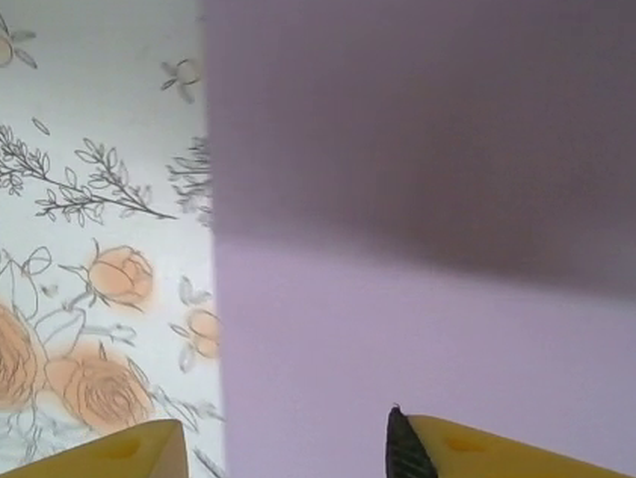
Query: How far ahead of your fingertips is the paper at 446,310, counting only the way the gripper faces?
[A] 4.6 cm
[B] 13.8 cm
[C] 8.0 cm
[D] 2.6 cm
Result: [A] 4.6 cm
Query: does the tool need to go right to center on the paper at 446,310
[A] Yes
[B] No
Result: [A] Yes
